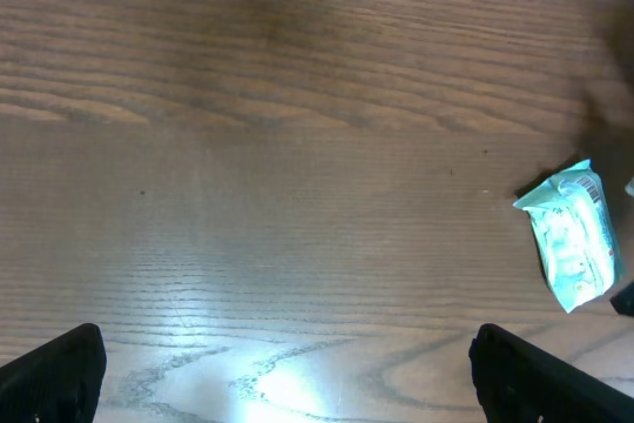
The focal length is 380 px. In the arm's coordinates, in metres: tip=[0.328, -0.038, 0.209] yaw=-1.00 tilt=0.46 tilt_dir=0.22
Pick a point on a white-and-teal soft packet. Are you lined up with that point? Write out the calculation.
White-and-teal soft packet: pixel (565, 206)
Where the gripper would land: (237, 246)
Gap right in the picture: about 0.281 m
Gap up in the picture: about 0.037 m
Picture right, in the arm's axes = (cos(yaw), sin(yaw)) = (cos(-1.00), sin(-1.00)) = (0.540, -0.841)
Picture up, in the arm's axes = (-sin(yaw), cos(yaw)) = (0.841, 0.540)
Move = gap right * picture right + gap up * picture up = 0.281 * (0.540, -0.841) + 0.037 * (0.841, 0.540) = (0.183, -0.216) m
New position = tip + move = (0.328, -0.038) + (0.183, -0.216) = (0.511, -0.254) m
Distance to move = sqrt(0.183^2 + (-0.216)^2) = 0.283 m
Lined up (within 0.02 m)? 0.283 >= 0.02, so no
